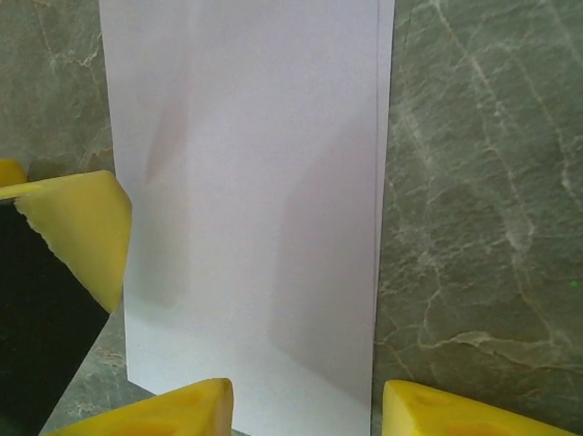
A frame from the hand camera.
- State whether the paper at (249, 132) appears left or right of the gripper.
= left
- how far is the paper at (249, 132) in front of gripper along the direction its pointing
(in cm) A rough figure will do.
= 4
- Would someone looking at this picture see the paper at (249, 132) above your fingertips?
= yes
